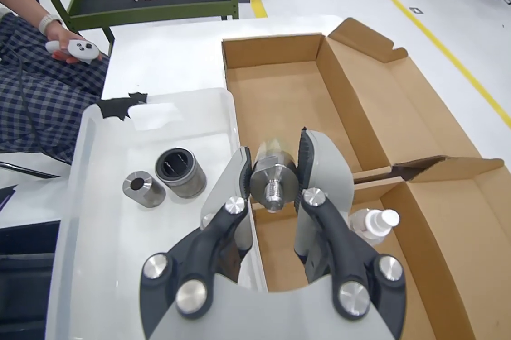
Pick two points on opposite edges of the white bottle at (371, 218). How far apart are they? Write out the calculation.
True size ≈ 3.4 cm
Edges: (362, 209), (388, 234)
Size in the image = √((388 − 362)² + (234 − 209)²) = 36 px
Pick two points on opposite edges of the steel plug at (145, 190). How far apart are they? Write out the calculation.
True size ≈ 5.9 cm
Edges: (126, 177), (162, 201)
Size in the image = √((162 − 126)² + (201 − 177)²) = 43 px
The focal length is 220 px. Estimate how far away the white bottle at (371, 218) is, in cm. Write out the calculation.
Depth = focal length × true size ÷ size in the image = 220 × 3.4 ÷ 36 = 20.8 cm
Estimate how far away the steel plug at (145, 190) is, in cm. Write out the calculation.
Depth = focal length × true size ÷ size in the image = 220 × 5.9 ÷ 43 = 30.2 cm
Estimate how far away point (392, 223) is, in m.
0.190
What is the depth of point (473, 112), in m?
1.399
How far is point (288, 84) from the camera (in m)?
0.461
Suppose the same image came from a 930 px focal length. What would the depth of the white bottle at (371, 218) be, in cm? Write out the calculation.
Depth = focal length × true size ÷ size in the image = 930 × 3.4 ÷ 36 = 87.8 cm
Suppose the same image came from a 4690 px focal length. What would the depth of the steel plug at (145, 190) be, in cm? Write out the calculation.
Depth = focal length × true size ÷ size in the image = 4690 × 5.9 ÷ 43 = 643.5 cm
